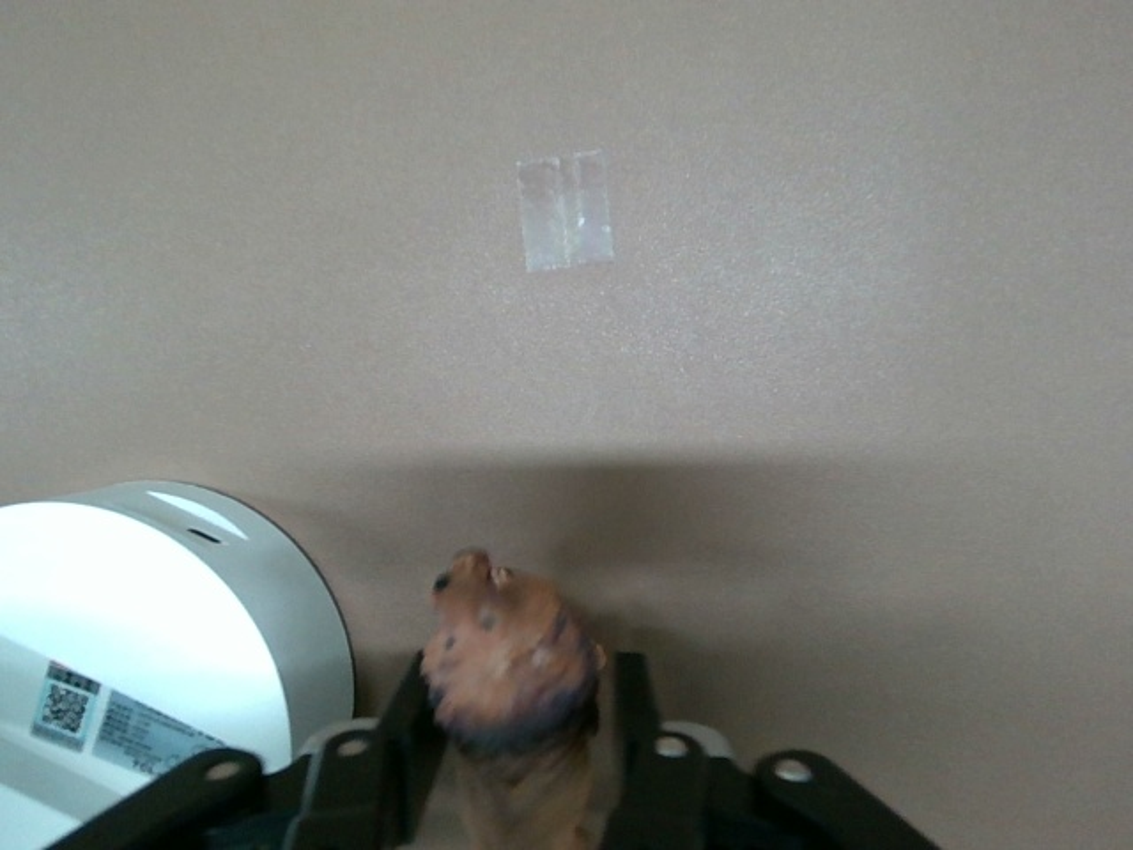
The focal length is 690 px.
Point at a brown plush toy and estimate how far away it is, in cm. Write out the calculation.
Location: (508, 664)
Endpoints: (431, 695), (595, 709)
Size in the image = √((595 - 431)² + (709 - 695)²) = 165 px
Actual size ≈ 3.5 cm
Distance = focal length × actual size / size in the image = 690 × 3.5 / 165 = 14.6 cm
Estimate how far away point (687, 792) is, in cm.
10.3
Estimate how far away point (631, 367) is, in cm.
18.2
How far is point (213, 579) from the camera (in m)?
0.163
